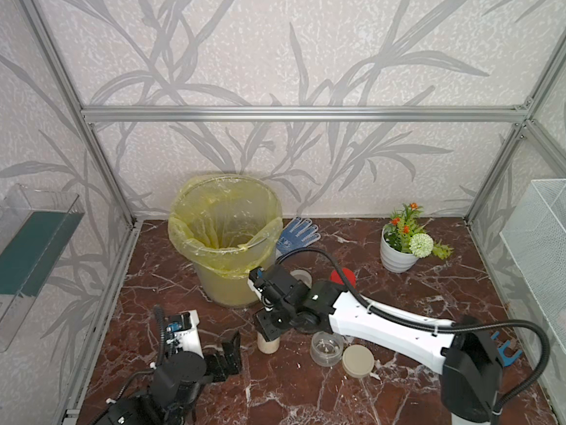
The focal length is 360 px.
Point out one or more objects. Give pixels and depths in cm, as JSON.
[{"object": "white pot artificial flowers", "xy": [402, 239], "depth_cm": 98.6}]
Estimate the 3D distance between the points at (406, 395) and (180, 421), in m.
0.548
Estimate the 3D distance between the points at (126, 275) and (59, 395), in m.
0.353
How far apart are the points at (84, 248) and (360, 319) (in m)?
0.841
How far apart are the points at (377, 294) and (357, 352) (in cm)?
20.1
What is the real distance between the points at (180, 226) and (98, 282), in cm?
44.3
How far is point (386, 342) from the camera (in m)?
0.534
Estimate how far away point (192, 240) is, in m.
0.799
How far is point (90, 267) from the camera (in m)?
1.048
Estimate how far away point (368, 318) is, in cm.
54.3
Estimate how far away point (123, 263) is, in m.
1.143
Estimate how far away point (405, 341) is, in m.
0.507
